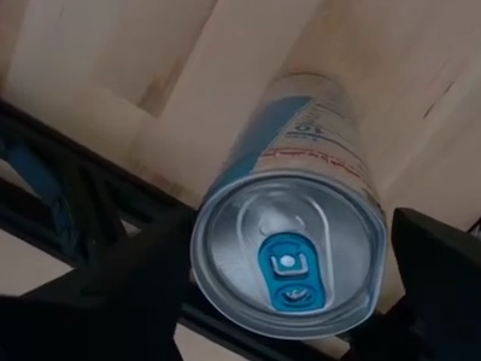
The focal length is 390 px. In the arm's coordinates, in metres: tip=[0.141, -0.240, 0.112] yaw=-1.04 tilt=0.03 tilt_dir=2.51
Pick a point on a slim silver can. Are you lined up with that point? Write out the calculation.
Slim silver can: at (289, 234)
Spot straight below the gripper: (301, 227)
Gap right in the image ≈ -0.004 m
Gap up in the image ≈ 0.005 m
Image right, in the arm's axes = (cos(yaw), sin(yaw)) = (cos(-1.04), sin(-1.04)) = (0.506, -0.862)
Image up, in the arm's axes = (-sin(yaw), cos(yaw)) = (0.862, 0.506)
Move = gap right · image right + gap up · image up = -0.004 · (0.506, -0.862) + 0.005 · (0.862, 0.506) = (0.002, 0.006) m
New position = tip + move = (0.141, -0.240) + (0.002, 0.006) = (0.143, -0.234) m
Length of the move = √(0.002² + 0.006²) = 0.006 m
Lined up (within 0.02 m)? 0.006 < 0.02, so yes
